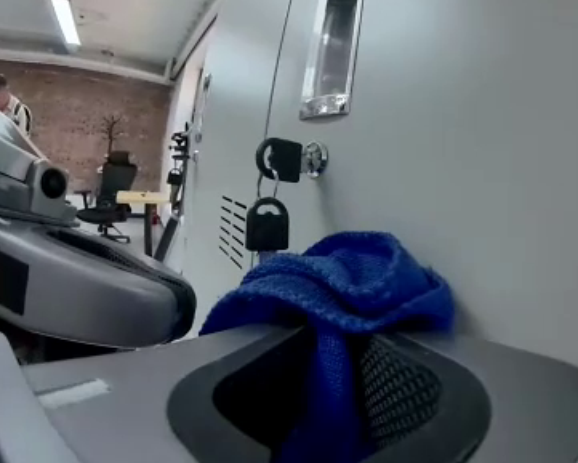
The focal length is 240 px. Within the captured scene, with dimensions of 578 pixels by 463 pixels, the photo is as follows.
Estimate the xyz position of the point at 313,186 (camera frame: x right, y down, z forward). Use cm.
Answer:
(1.4, -2.6, 13.8)

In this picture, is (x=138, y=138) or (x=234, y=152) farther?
(x=138, y=138)

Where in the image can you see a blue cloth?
(333, 305)

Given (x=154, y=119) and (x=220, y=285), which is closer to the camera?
(x=220, y=285)

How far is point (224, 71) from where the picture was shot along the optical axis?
274 mm

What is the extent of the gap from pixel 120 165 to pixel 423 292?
349.5 centimetres

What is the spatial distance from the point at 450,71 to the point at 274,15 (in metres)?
0.19

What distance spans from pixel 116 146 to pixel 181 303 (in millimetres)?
5036

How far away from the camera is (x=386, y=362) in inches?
3.07

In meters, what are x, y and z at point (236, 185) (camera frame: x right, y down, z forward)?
(-0.052, -0.044, 0.232)

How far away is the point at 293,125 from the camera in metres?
0.15

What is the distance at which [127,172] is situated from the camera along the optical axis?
2.76m

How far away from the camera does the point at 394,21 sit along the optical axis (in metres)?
0.08

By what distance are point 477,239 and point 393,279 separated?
0.116ft

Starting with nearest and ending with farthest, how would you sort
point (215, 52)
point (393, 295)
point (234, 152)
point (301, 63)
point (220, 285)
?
point (393, 295), point (301, 63), point (234, 152), point (220, 285), point (215, 52)

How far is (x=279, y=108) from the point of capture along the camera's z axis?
16.6 cm

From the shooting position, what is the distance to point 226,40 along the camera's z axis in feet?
0.92

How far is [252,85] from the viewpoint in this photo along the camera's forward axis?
0.20 metres
